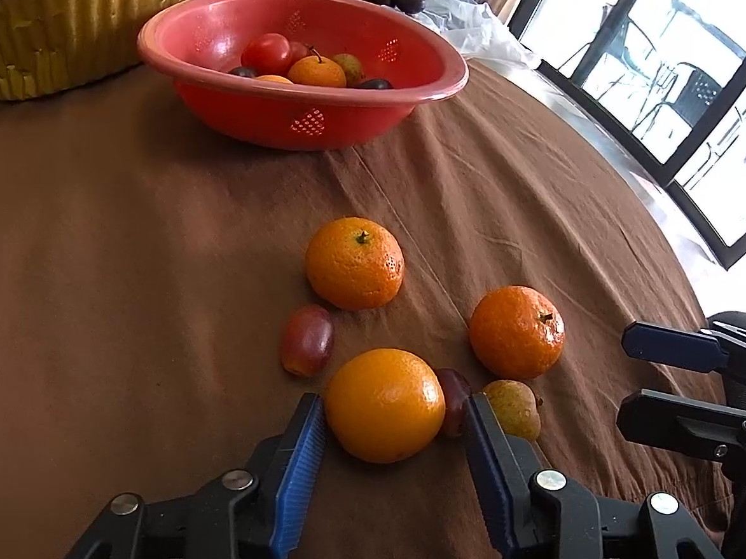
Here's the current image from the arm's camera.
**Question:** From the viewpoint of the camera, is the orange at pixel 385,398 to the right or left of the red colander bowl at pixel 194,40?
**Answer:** right

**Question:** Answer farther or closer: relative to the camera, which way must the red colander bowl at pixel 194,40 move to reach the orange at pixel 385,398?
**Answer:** closer

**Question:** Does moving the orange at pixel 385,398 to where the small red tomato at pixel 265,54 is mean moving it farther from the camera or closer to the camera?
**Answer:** farther

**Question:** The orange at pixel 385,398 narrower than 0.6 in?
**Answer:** No

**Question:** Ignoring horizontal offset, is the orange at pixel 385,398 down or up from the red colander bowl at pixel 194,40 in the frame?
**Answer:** down

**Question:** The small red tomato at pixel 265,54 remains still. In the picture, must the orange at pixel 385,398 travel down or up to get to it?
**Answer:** up

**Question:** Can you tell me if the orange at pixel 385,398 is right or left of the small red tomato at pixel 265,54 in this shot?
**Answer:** right

